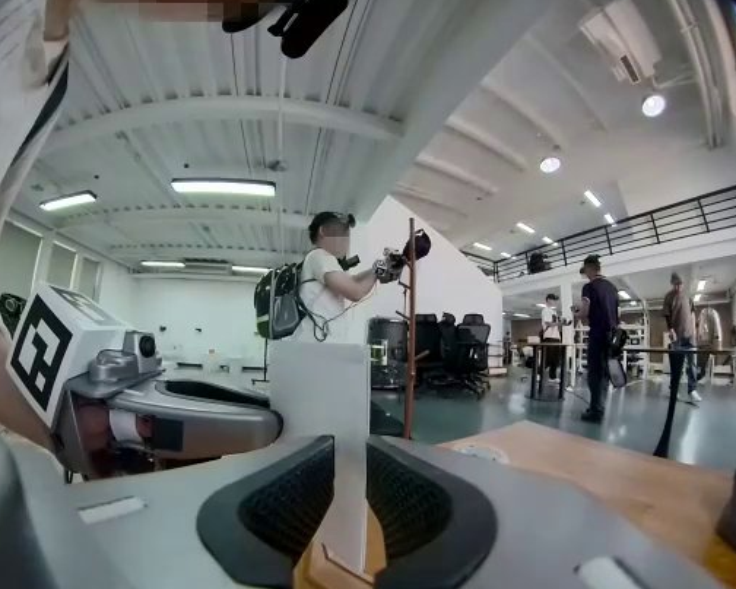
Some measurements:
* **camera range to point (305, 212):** 10.3 feet
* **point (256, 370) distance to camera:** 15.7 feet
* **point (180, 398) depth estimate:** 0.3 feet
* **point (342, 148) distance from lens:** 6.6 feet
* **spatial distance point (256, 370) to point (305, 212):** 12.9 feet
